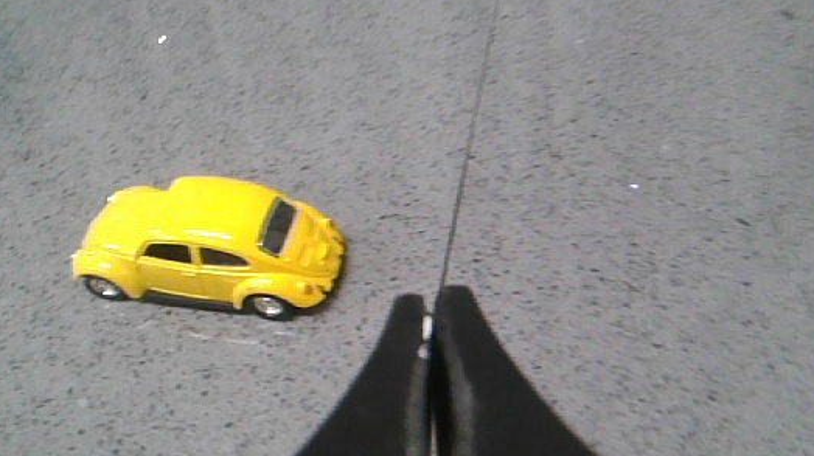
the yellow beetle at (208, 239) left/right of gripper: left
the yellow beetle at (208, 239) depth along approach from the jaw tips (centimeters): 15.6
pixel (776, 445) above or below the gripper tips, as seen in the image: below
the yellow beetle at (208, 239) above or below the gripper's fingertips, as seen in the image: above
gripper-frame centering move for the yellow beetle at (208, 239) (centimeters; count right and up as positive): (-8.6, -6.4)
